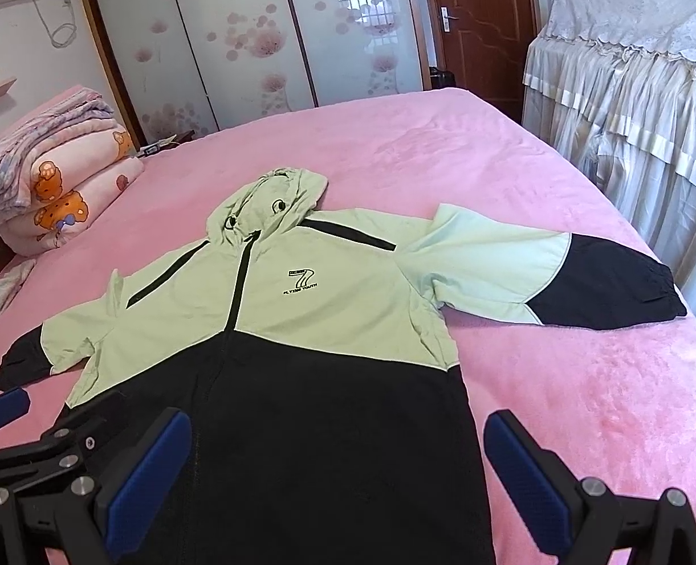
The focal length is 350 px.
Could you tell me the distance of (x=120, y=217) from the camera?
0.994m

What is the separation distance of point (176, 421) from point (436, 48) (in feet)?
9.849

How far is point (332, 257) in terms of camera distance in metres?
0.542

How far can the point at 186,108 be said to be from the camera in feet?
6.818

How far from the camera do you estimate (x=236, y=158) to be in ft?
3.699

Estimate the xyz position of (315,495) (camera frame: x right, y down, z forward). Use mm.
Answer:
(-28, 190, 270)

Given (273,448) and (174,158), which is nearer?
(273,448)

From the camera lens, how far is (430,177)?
0.703 metres

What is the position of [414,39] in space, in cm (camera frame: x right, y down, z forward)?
(42.5, -152.8, 177.1)

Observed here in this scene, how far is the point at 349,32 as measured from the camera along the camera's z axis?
1.755 m

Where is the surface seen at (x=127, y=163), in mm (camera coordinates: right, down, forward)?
(-1007, -573, 1319)

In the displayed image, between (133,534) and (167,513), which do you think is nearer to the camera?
(133,534)

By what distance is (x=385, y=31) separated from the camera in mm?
1742

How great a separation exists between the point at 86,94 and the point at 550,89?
2138mm

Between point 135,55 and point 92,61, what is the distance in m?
0.332

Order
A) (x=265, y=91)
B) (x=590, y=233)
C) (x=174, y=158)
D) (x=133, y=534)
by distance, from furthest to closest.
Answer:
(x=265, y=91), (x=174, y=158), (x=590, y=233), (x=133, y=534)

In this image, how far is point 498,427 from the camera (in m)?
0.097

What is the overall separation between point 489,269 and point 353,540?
14.32 inches

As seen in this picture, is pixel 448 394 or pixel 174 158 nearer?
pixel 448 394

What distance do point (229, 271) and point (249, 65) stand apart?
1983 millimetres

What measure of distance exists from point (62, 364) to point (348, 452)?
548mm

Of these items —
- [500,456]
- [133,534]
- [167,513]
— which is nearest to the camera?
[133,534]

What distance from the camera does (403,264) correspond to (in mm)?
472
